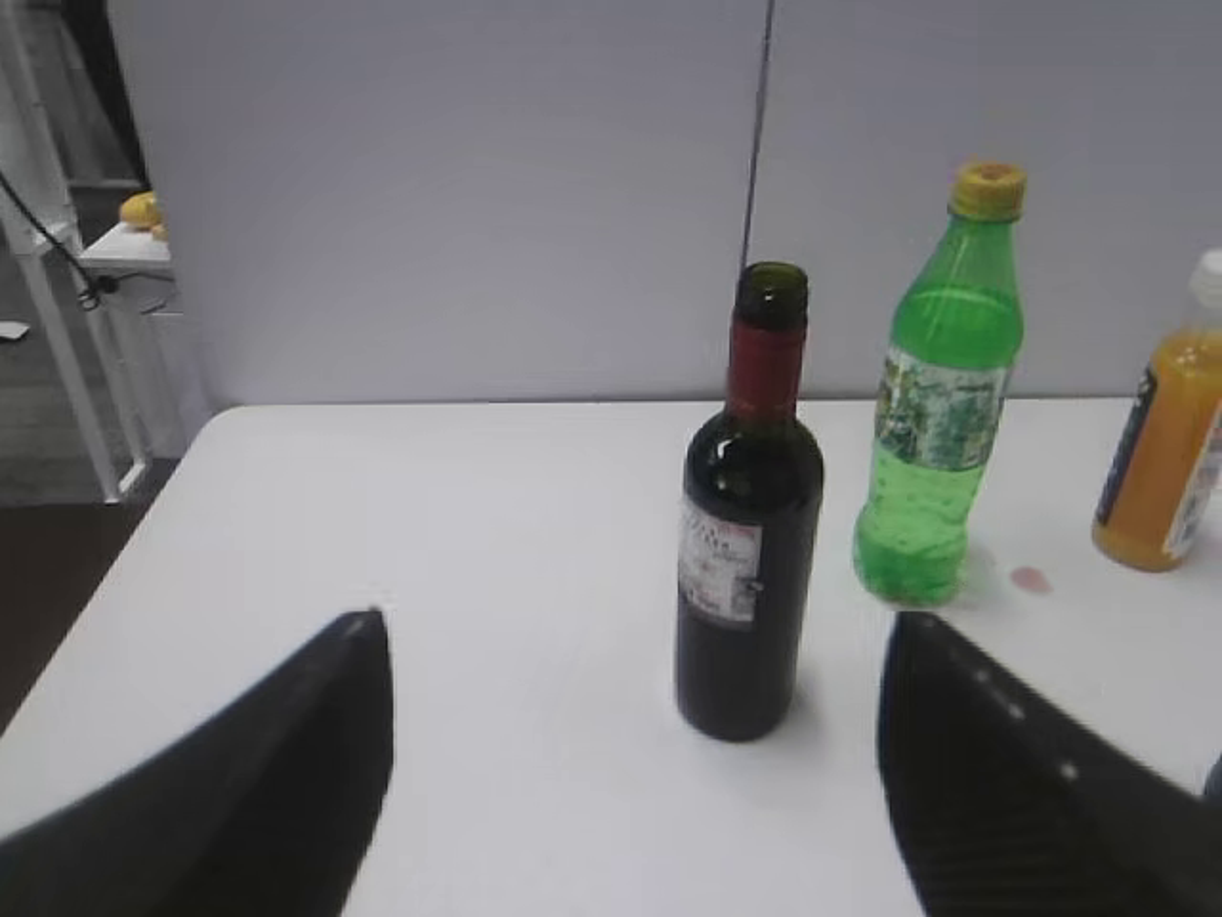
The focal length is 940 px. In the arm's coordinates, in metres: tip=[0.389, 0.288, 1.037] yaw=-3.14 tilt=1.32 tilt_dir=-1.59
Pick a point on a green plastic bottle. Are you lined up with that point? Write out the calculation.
Green plastic bottle: pixel (936, 394)
Where the gripper would land, going straight down: below the picture
Offset right in the picture ≈ 0.161 m
Offset up in the picture ≈ 0.305 m
Picture right, in the arm's axes = (cos(yaw), sin(yaw)) = (cos(-3.14), sin(-3.14)) = (-1.000, -0.002)
Picture up, in the arm's axes = (-sin(yaw), cos(yaw)) = (0.002, -1.000)
Move = offset right * picture right + offset up * picture up = 0.161 * (-1.000, -0.002) + 0.305 * (0.002, -1.000) = (-0.160, -0.305) m
New position = tip + move = (0.389, 0.288) + (-0.160, -0.305) = (0.229, -0.017) m
Distance to move = sqrt((-0.160)^2 + (-0.305)^2) = 0.344 m
Lined up (within 0.02 m)? 0.344 >= 0.02, so no
